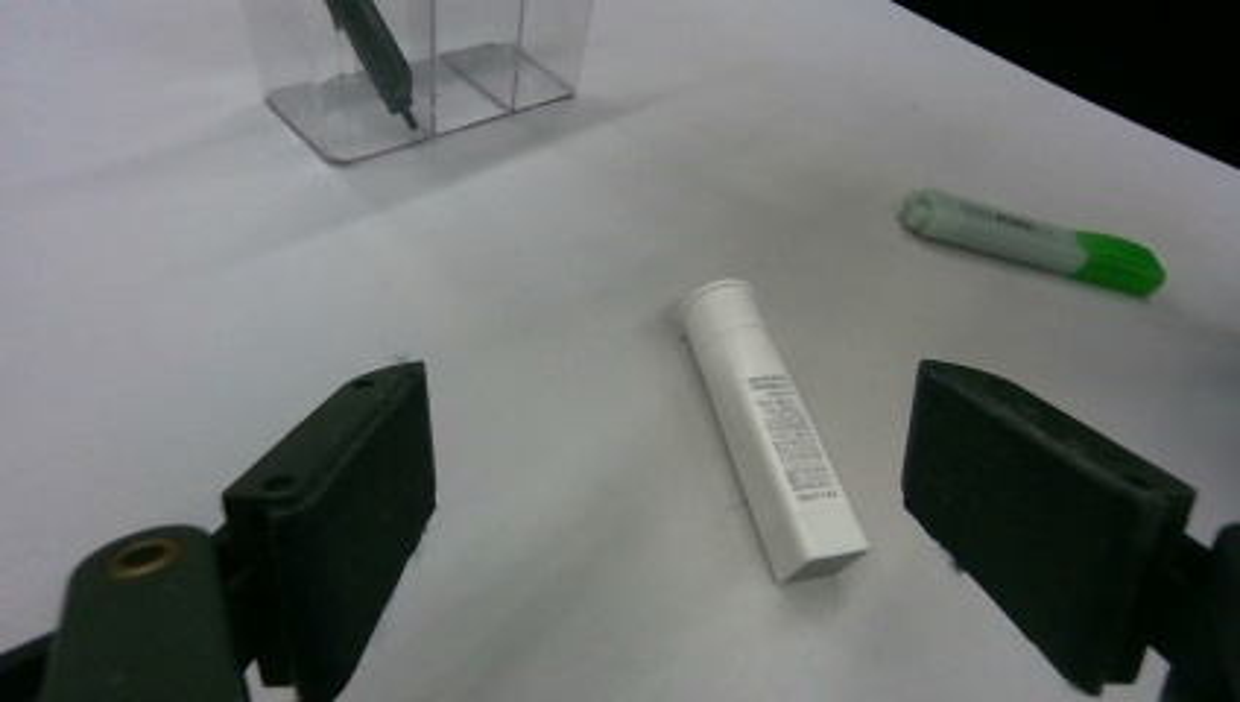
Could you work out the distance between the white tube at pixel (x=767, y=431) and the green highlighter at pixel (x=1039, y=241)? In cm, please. About 19.9 cm, straight-line.
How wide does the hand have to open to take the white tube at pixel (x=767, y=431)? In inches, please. It's about 1.0 in across.
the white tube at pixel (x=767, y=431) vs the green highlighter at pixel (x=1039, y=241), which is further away The green highlighter is deeper.
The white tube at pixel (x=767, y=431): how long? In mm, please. Probably 89 mm.
